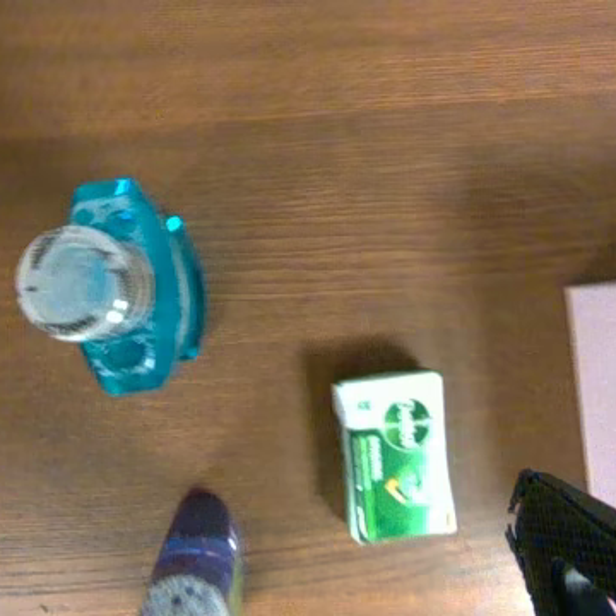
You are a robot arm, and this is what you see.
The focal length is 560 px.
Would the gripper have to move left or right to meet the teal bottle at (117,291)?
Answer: left
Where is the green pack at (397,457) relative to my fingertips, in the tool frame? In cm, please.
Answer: right 7.7 centimetres; down 12.8 centimetres; forward 15.9 centimetres
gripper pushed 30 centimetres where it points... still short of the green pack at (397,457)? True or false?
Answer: false
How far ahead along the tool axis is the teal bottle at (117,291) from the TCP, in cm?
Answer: approx. 6.3 centimetres
